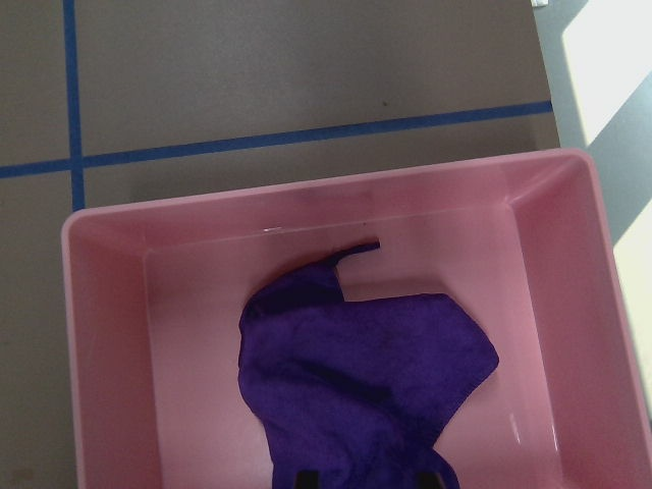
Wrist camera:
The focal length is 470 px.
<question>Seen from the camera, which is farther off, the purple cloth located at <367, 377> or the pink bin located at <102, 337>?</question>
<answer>The purple cloth.</answer>
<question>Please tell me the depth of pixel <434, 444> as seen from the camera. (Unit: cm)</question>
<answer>About 35.7 cm.</answer>
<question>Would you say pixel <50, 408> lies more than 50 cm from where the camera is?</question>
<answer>No.</answer>
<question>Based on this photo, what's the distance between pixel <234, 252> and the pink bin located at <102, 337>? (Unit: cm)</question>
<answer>About 11.7 cm.</answer>
